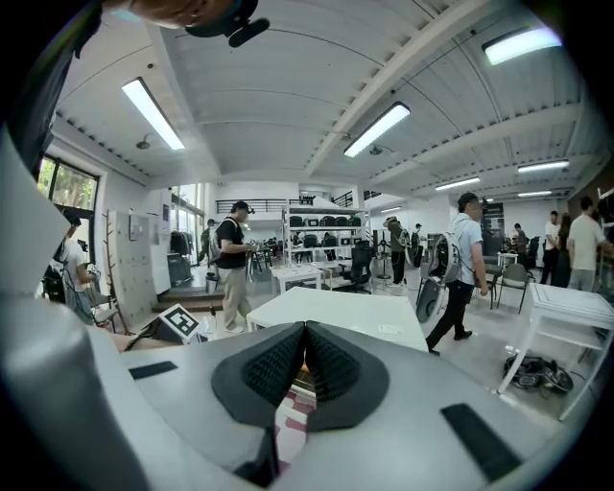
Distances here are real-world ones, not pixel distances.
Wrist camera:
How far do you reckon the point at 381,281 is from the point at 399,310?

370 cm.

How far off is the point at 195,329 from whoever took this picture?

20 cm.

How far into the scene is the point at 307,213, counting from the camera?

310 cm.

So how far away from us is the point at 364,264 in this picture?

252 cm.

